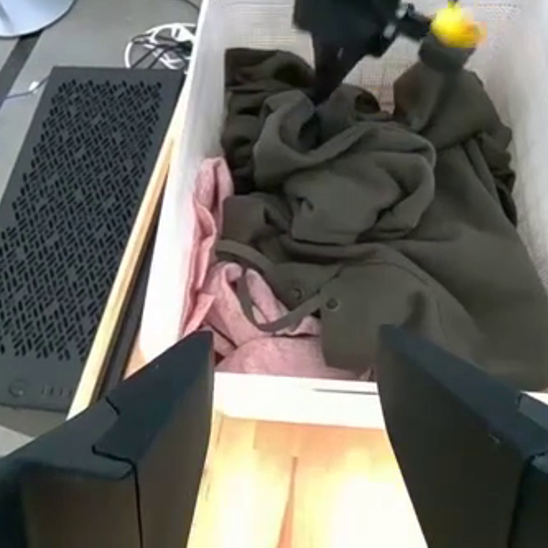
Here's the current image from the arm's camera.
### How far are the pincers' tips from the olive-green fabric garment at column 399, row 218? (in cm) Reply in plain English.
The gap between the jaw tips and the olive-green fabric garment at column 399, row 218 is about 33.5 cm.

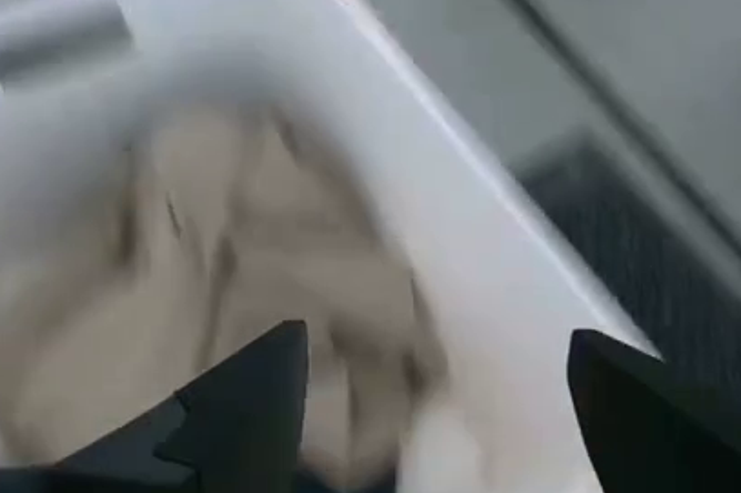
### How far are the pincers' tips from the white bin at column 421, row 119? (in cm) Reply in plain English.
The gap between the jaw tips and the white bin at column 421, row 119 is about 23.3 cm.

